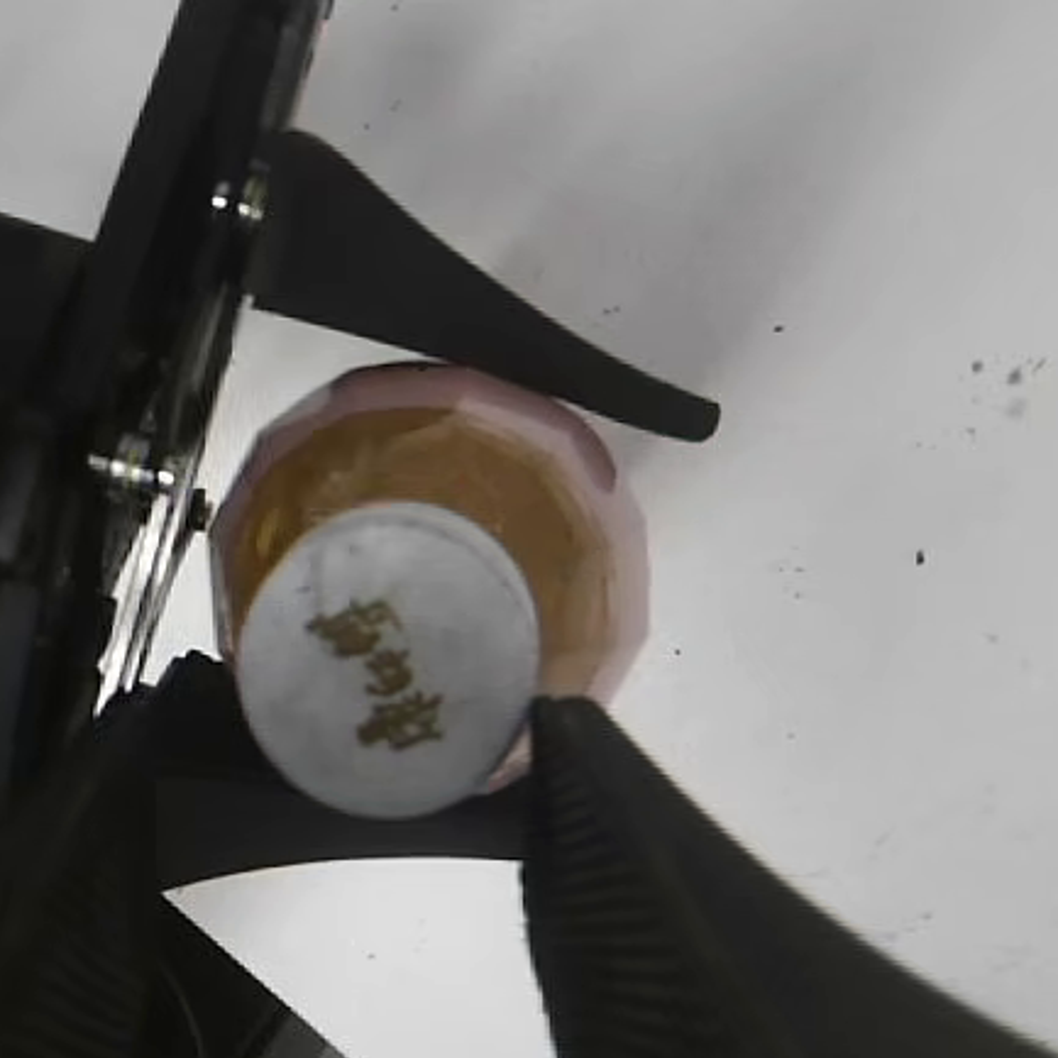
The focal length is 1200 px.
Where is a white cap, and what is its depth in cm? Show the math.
Location: (387, 641)
Edge pixels: (303, 787), (479, 529)
Span in the image = √((479 - 303)² + (787 - 529)²) = 312 px
True span ≈ 2.8 cm
Distance from the camera = focal length · true span / span in the image = 1200 · 2.8 / 312 = 10.8 cm
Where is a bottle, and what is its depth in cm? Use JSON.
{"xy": [431, 531], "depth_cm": 10.7}
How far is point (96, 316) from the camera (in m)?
0.148
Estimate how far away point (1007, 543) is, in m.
0.308
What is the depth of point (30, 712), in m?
0.162
